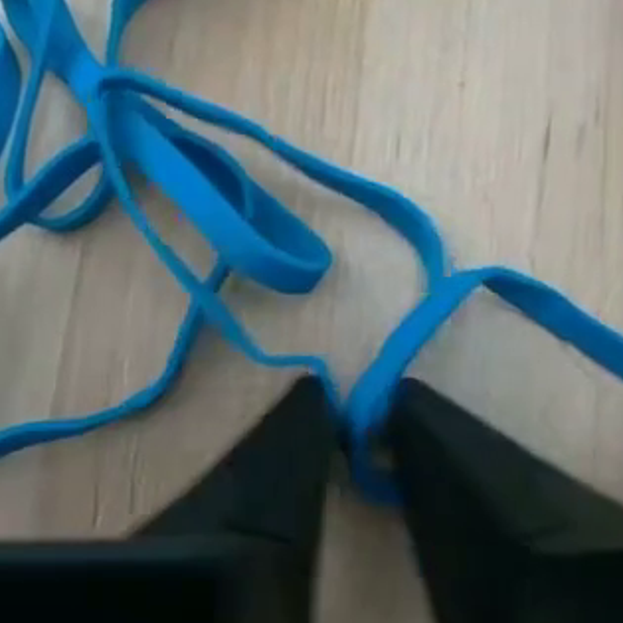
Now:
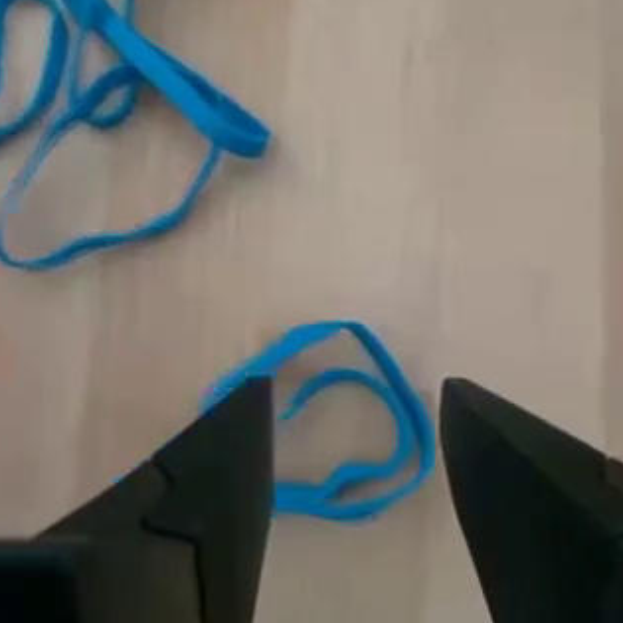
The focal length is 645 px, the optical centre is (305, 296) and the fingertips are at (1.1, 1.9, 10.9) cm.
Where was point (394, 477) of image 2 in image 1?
out of view
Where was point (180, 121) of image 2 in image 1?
[186, 229]
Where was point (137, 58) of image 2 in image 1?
[118, 133]
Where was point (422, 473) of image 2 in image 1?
out of view
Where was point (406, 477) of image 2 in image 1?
out of view
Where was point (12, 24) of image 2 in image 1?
out of view
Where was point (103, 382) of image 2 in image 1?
out of view
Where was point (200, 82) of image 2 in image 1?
[221, 166]
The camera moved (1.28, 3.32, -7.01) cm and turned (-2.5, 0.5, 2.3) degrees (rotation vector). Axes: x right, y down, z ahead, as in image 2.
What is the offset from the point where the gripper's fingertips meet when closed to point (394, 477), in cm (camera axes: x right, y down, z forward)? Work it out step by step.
In image 1: out of view, so can't triangulate
Estimated depth ≈ 16.6 cm
Right of the camera = (x - centre x) × depth / focal length = (394 - 305) × 16.6 / 645 = 2.3 cm
Down from the camera = (y - centre y) × depth / focal length = (477 - 296) × 16.6 / 645 = 4.7 cm
From the fingertips = (right, down, depth) - fingertips = (2.3, 4.7, 16.6) - (1.1, 1.9, 10.9) = (1.2, 2.8, 5.7) cm
Would closing now pinch that exact spot? no
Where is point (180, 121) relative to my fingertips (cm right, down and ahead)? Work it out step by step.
In image 1: (186, 229)
Lens distortion: small
With the camera's turn undone = (186, 229) rotated by (2.5, -0.5, -2.3) degrees = (176, 205)
Shift in y = 205 - 121 = 84 px
Pixels from centre = 205 - 296 = -91 px
Depth = (focal length × move down - pixels from centre × move ahead) / shift = (645 × 3.32 - (-91) × (-7.01)) / 84 = (2141.4 - 637.91) / 84 = 1503.49 / 84 = 17.9 cm
Right of the camera = (x - centre x) × depth / focal length = (180 - 305) × 17.9 / 645 = -3.5 cm
Down from the camera = (y - centre y) × depth / focal length = (121 - 296) × 17.9 / 645 = -4.9 cm
From the fingertips = (right, down, depth) - fingertips = (-3.5, -4.9, 17.9) - (1.1, 1.9, 10.9) = (-4.6, -6.8, 7.0) cm
Would closing now pinch that exact spot? no
